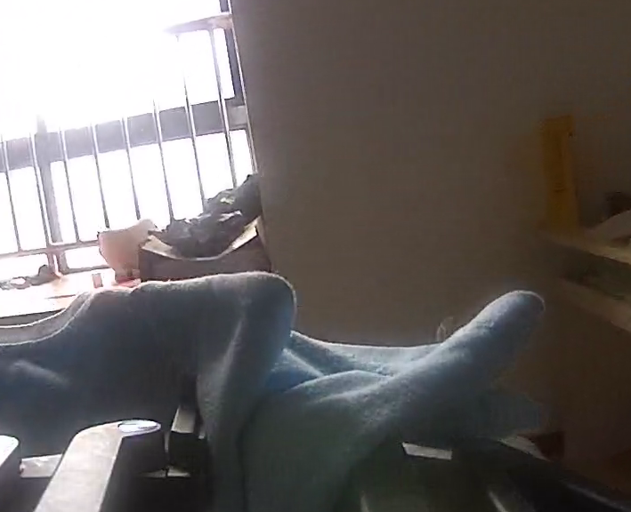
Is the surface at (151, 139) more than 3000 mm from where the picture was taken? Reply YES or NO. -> NO.
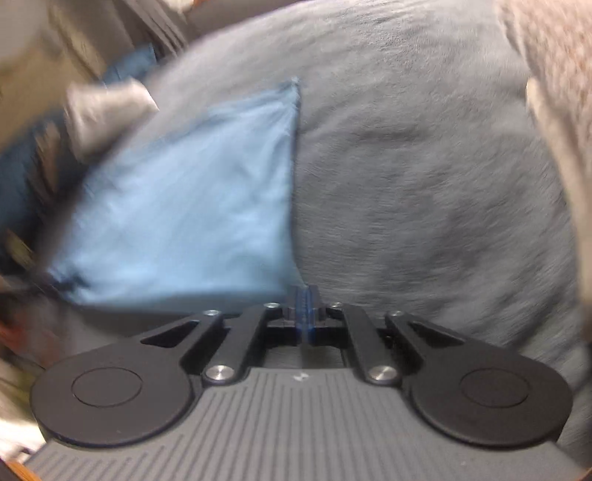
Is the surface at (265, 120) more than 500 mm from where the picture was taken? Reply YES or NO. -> NO.
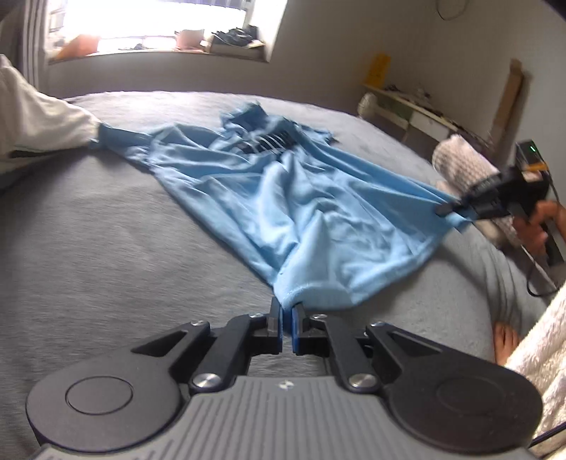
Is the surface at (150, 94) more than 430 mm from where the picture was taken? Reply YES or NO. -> YES.
